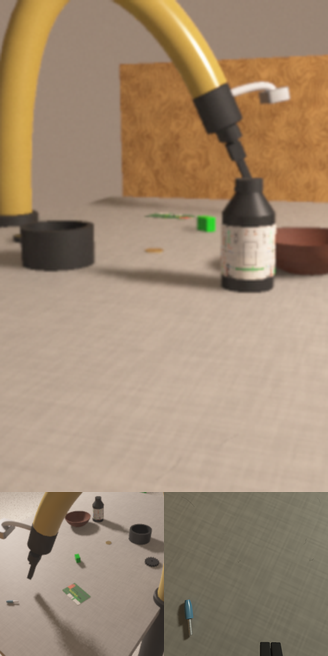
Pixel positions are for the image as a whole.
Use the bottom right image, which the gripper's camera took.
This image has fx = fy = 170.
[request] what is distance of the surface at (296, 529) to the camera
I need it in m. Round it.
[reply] 0.22 metres
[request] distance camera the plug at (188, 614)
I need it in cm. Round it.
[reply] 20 centimetres
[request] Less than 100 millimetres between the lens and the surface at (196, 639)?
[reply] no
